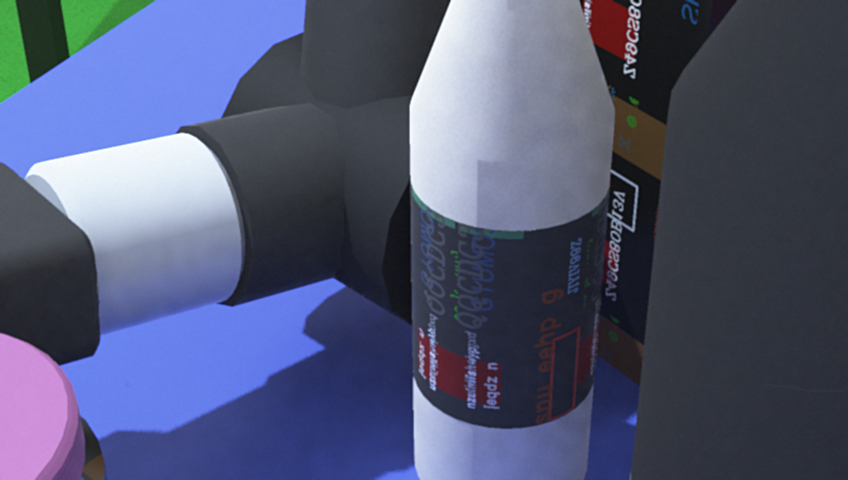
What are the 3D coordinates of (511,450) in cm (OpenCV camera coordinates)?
(2.8, 6.7, 45.5)

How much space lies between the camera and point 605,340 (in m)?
0.535

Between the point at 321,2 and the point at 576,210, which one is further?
the point at 321,2

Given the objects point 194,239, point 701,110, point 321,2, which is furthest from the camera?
point 321,2

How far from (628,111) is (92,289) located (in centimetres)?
18.4

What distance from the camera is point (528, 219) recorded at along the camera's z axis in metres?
0.406

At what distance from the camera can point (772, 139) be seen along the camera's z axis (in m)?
0.198

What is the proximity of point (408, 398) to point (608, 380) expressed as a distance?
75 mm

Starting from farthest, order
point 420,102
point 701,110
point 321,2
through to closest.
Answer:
point 321,2, point 420,102, point 701,110

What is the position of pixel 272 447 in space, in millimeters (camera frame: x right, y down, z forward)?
(-53, 73, 502)

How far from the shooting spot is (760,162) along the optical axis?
199 millimetres

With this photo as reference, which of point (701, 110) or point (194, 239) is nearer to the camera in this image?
point (701, 110)

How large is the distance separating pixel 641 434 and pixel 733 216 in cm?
6.2

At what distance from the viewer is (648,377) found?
0.800 ft

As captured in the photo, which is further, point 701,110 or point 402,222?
point 402,222

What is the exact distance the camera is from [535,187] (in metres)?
0.400

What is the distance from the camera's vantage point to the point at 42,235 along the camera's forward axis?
0.413 metres

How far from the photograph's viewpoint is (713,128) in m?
0.208

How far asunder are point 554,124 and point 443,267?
0.192ft

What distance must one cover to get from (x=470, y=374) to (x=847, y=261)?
0.842ft

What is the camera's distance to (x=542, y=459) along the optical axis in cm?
46.0

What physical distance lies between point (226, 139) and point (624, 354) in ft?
0.556

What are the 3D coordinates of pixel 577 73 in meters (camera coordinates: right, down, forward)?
(0.042, -0.046, 0.395)
